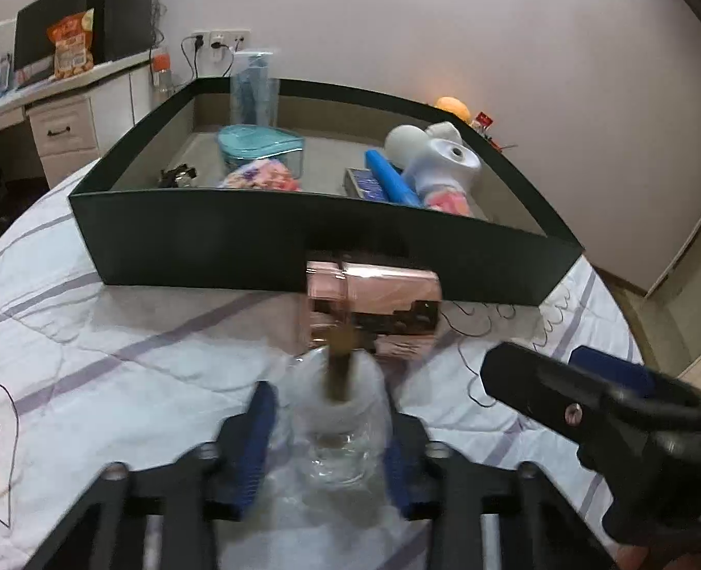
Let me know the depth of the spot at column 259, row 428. 8.6 cm
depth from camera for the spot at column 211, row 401 10.5 cm
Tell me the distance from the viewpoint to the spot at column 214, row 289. 14.1 cm
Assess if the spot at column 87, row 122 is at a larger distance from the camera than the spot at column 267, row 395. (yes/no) Yes
